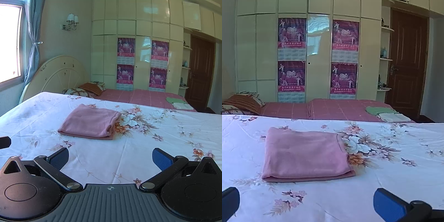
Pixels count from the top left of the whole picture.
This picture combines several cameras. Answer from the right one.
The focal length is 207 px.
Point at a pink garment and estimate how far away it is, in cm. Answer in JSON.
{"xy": [305, 156], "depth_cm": 56.9}
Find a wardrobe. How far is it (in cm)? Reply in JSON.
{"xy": [313, 36], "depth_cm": 253.3}
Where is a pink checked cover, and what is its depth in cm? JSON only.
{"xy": [340, 109], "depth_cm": 200.0}
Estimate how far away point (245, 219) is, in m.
0.379
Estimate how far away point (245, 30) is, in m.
2.400
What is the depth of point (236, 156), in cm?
60.9
